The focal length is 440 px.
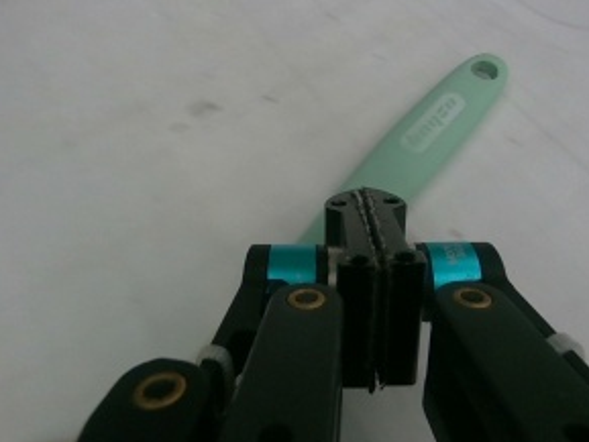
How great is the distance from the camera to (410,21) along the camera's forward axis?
146 mm

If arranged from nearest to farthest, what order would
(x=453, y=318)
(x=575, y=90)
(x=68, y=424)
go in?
(x=453, y=318), (x=68, y=424), (x=575, y=90)

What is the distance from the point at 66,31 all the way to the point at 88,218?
78 millimetres

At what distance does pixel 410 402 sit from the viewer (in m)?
0.096

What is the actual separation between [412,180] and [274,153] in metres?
0.040

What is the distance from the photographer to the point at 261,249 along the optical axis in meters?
0.086

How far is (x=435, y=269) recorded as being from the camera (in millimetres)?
79

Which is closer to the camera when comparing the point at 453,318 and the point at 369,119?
the point at 453,318

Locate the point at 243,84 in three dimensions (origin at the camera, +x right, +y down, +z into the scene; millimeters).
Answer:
(-16, -43, 139)

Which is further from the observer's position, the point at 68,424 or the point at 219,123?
the point at 219,123

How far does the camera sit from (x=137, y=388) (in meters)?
0.058

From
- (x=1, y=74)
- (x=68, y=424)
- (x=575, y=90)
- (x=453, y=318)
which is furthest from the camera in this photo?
(x=1, y=74)

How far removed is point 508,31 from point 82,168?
0.140m

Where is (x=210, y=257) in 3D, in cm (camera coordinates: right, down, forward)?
(-2.1, 0.9, 11.5)

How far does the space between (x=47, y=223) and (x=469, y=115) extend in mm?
123

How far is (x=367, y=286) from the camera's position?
0.249 ft

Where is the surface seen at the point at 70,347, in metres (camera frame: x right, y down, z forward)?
(-0.054, 0.030, 0.109)

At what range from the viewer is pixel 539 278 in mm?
105

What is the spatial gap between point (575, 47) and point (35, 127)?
6.75 inches

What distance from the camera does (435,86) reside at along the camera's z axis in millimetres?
133

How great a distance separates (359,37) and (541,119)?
6.2 centimetres

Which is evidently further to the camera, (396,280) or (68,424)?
(68,424)

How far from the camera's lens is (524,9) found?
14.4 cm
